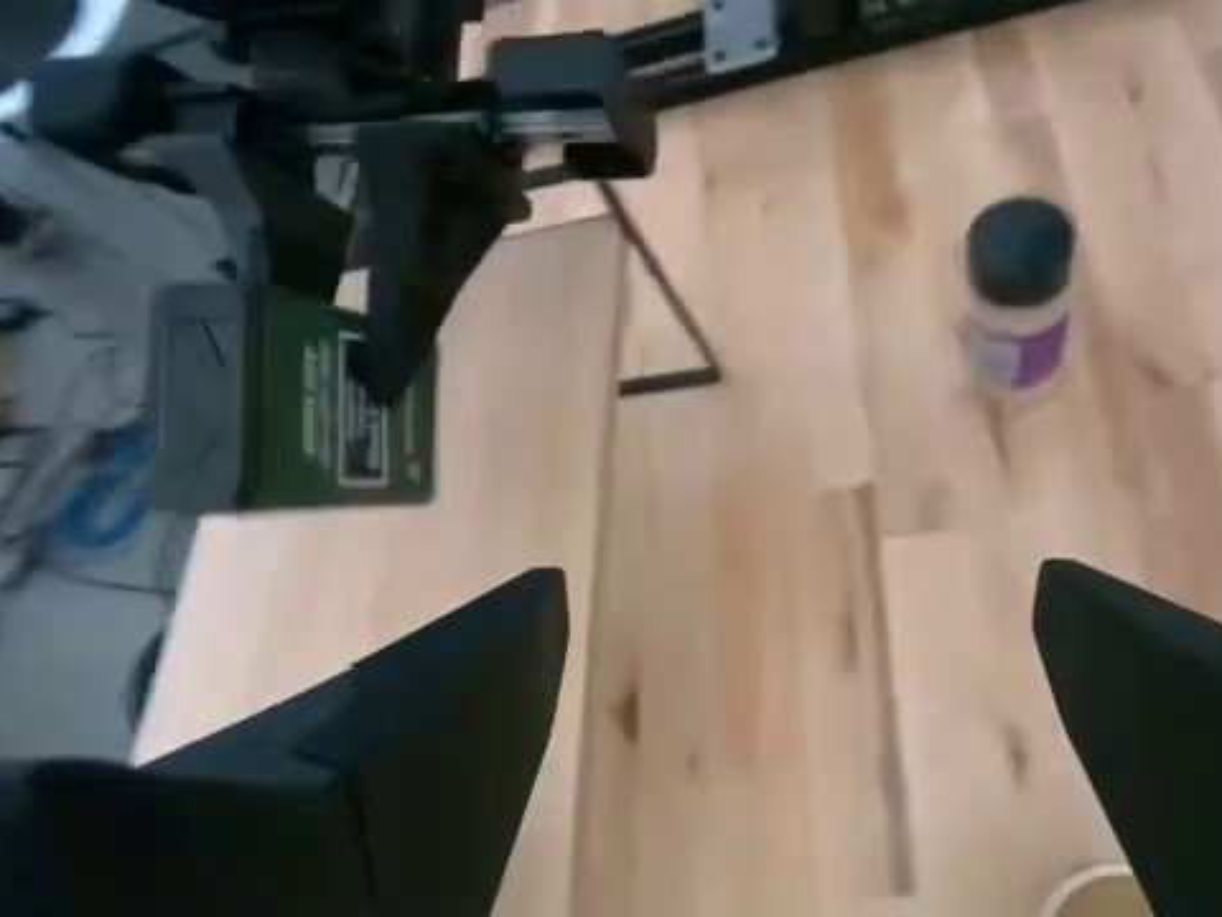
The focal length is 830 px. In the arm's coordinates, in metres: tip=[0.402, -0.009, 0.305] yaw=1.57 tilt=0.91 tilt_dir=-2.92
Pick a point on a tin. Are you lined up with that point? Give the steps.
Tin: at (334, 403)
Going straight down, the gripper lands at: (941, 843)
Offset right in the picture ≈ -0.135 m
Offset up in the picture ≈ 0.088 m
Picture right, in the arm's axes = (cos(yaw), sin(yaw)) = (cos(1.57), sin(1.57)) = (0.001, 1.000)
Picture up, in the arm's axes = (-sin(yaw), cos(yaw)) = (-1.000, 0.001)
Move = offset right * picture right + offset up * picture up = -0.135 * (0.001, 1.000) + 0.088 * (-1.000, 0.001) = (-0.088, -0.135) m
New position = tip + move = (0.402, -0.009) + (-0.088, -0.135) = (0.314, -0.144) m
Length of the move = sqrt((-0.088)^2 + (-0.135)^2) = 0.161 m
Lined up (within 0.02 m)? 0.161 >= 0.02, so no
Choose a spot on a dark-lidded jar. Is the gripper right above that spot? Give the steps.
Dark-lidded jar: at (1017, 291)
Going straight down, the gripper lands at: (941, 843)
Offset right in the picture ≈ 0.063 m
Offset up in the picture ≈ 0.201 m
Picture right, in the arm's axes = (cos(yaw), sin(yaw)) = (cos(1.57), sin(1.57)) = (0.001, 1.000)
Picture up, in the arm's axes = (-sin(yaw), cos(yaw)) = (-1.000, 0.001)
Move = offset right * picture right + offset up * picture up = 0.063 * (0.001, 1.000) + 0.201 * (-1.000, 0.001) = (-0.201, 0.063) m
New position = tip + move = (0.402, -0.009) + (-0.201, 0.063) = (0.201, 0.054) m
Length of the move = sqrt((-0.201)^2 + 0.063^2) = 0.211 m
Lined up (within 0.02 m)? 0.211 >= 0.02, so no
